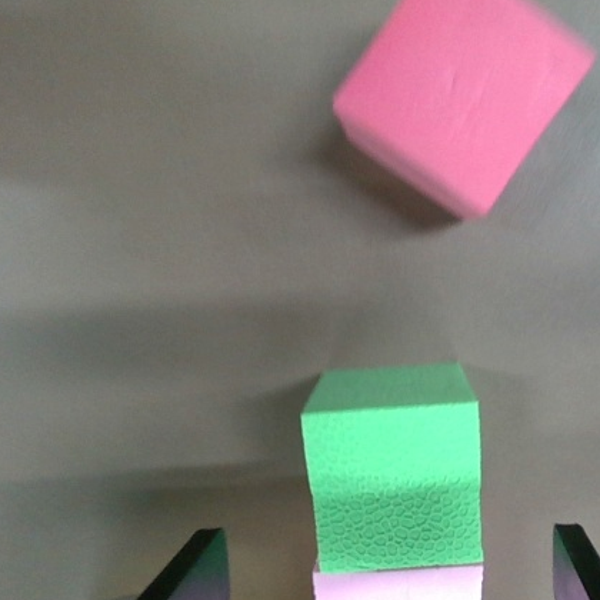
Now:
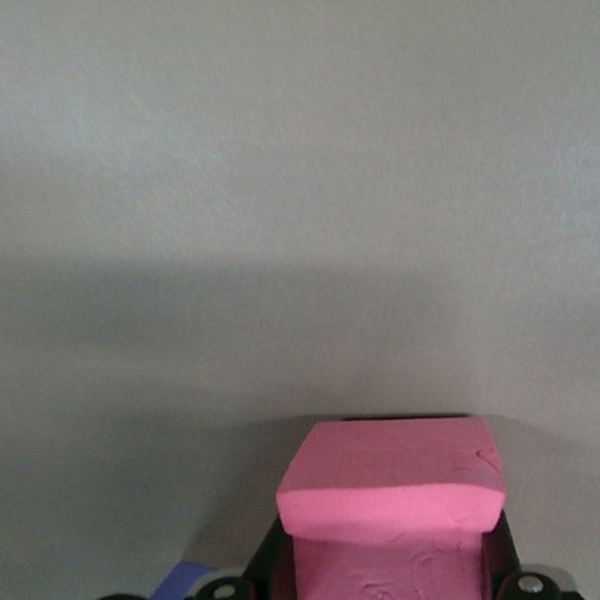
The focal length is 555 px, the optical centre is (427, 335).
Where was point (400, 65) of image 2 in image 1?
out of view
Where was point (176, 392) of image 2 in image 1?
[152, 201]
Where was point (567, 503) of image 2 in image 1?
[516, 256]
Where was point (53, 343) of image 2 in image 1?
[29, 175]
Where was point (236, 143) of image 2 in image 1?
out of view
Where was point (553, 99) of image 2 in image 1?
out of view
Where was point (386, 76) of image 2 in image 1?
out of view
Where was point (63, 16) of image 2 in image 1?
out of view
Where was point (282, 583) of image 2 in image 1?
on the gripper
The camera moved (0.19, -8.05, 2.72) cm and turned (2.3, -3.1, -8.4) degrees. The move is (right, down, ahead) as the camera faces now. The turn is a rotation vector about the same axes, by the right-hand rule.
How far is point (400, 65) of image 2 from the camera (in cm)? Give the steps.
Same point in image 1: out of view, so can't triangulate
Depth ≈ 18.7 cm
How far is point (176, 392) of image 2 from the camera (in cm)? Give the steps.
Same point in image 1: (152, 201)
Lens distortion: small
Corrected for the turn = (152, 201) rotated by (-2.3, 3.1, 8.4) degrees = (211, 192)
Shift in y = 192 - 392 = -200 px
Pixels from centre = 192 - 335 = -143 px
Depth = (focal length × move down - pixels from centre × move ahead) / shift = (555 × (-8.05) - (-143) × 2.72) / (-200) = (-4467.75 - (-388.96)) / (-200) = -4078.79 / (-200) = 20.4 cm
